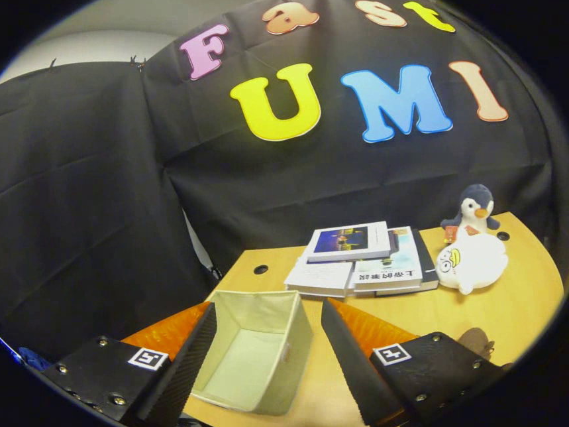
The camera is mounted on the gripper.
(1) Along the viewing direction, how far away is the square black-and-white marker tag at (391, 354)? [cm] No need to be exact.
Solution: 6 centimeters, roughly.
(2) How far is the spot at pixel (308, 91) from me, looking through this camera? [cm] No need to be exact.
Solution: That's 64 centimeters.
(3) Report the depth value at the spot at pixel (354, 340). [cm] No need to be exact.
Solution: Maybe 9 centimeters.
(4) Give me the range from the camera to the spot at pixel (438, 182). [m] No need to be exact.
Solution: I'd say 0.63 meters.
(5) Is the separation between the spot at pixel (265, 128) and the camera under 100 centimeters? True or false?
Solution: true
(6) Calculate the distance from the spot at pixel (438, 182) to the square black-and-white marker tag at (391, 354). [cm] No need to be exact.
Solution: I'd say 78 centimeters.
